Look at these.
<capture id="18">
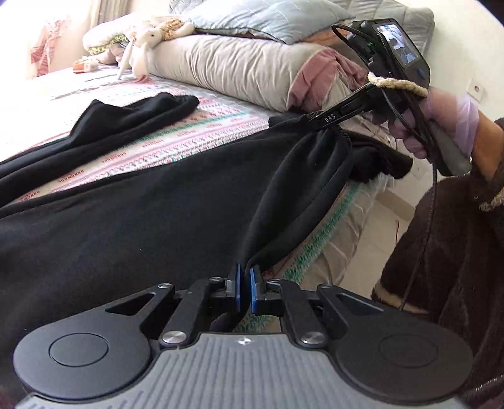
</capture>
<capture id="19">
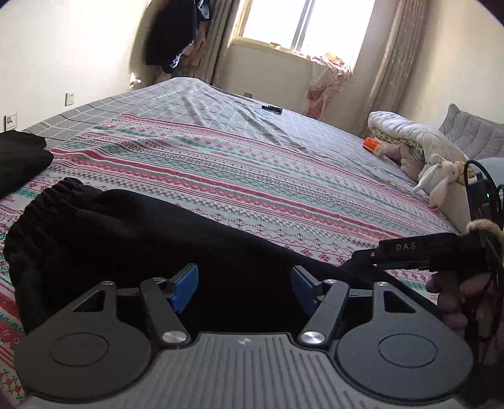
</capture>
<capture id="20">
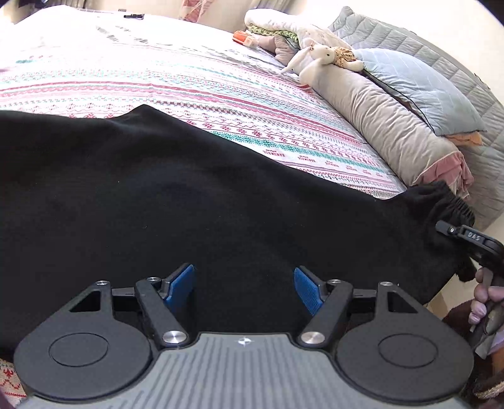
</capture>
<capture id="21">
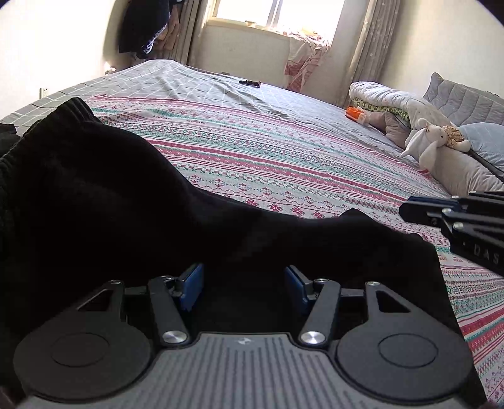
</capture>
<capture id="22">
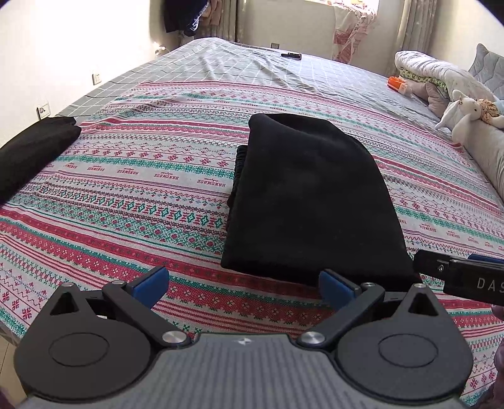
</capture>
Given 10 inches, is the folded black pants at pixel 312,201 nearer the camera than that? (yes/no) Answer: yes
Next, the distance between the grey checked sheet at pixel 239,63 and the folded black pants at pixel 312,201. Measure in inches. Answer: 37.3
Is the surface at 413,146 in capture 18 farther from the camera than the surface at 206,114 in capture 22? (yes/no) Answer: no
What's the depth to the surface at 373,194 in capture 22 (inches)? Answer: 9.0
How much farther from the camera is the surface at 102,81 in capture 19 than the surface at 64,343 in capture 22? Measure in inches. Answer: 51.0
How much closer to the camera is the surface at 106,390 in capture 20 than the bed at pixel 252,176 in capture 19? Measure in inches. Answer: 16.7
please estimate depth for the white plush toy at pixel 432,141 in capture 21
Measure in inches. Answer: 27.0
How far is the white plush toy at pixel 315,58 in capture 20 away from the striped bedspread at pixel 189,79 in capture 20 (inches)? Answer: 23.6
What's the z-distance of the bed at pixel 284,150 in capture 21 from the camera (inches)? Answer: 17.2
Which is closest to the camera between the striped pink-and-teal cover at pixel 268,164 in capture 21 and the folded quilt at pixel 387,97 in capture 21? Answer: striped pink-and-teal cover
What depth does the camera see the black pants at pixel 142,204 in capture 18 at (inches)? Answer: 8.2
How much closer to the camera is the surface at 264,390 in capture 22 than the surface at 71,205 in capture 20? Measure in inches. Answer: 4.3
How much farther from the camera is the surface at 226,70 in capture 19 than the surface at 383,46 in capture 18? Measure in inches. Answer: 79.2
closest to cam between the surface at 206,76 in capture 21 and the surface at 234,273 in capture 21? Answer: surface at 234,273 in capture 21
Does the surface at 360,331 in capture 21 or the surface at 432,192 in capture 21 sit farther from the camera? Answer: surface at 432,192 in capture 21
